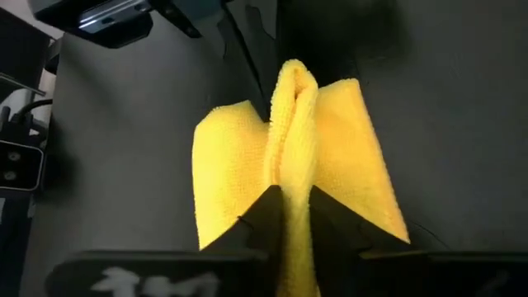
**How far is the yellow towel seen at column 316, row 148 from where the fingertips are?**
2.2 centimetres.

